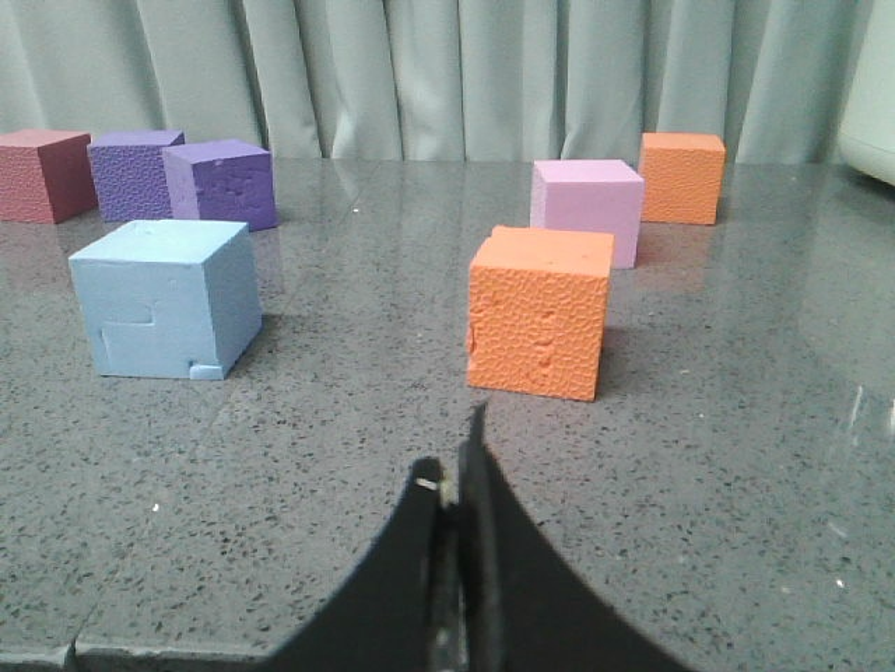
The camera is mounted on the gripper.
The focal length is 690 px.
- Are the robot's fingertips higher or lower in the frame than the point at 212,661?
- The robot's fingertips are higher in the frame.
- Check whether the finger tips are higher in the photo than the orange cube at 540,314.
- No.
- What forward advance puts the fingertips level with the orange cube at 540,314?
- Around 181 millimeters to go.
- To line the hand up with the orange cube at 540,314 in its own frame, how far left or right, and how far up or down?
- Shift 38 millimeters right and 31 millimeters down.
